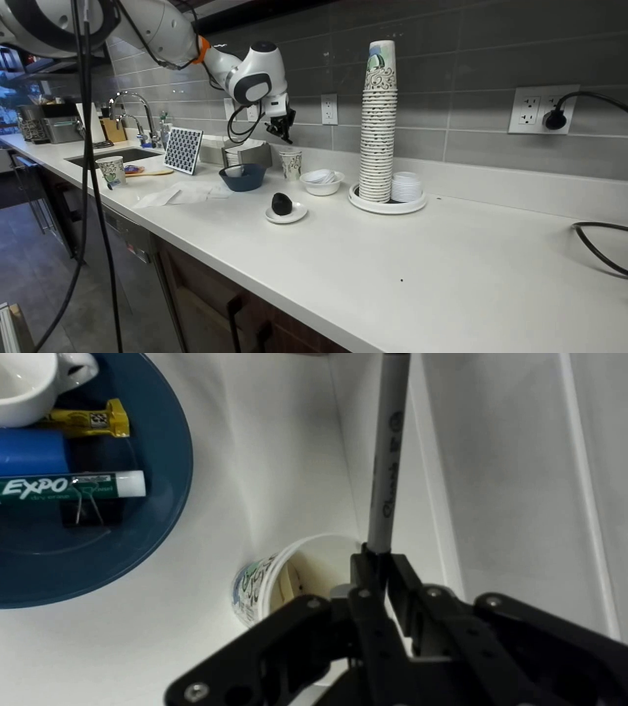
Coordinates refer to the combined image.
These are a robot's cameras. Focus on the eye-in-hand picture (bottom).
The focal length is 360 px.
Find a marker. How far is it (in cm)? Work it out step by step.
Position in the image: (388, 461)
Opposite edges: (374, 452), (400, 454)
Apparent span = sqrt((400 - 374)^2 + (454 - 452)^2) = 26 px
Real span: about 1.1 cm
Depth = focal length * real span / apparent span = 360 * 1.1 / 26 = 15.2 cm
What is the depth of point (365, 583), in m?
0.14
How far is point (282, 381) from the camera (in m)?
0.34
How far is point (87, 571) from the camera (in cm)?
21.4
